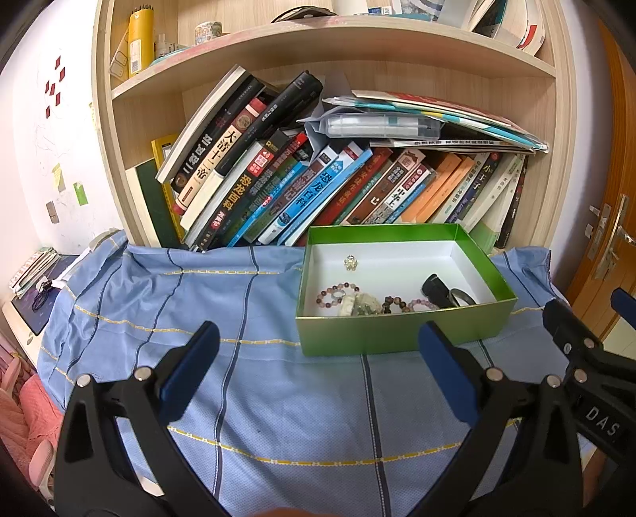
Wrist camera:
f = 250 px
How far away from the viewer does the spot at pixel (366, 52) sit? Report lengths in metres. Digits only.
0.327
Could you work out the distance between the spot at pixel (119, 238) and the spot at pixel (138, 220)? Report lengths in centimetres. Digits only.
8.4
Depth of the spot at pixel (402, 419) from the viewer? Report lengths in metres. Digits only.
0.202
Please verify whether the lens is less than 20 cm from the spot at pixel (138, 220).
No.
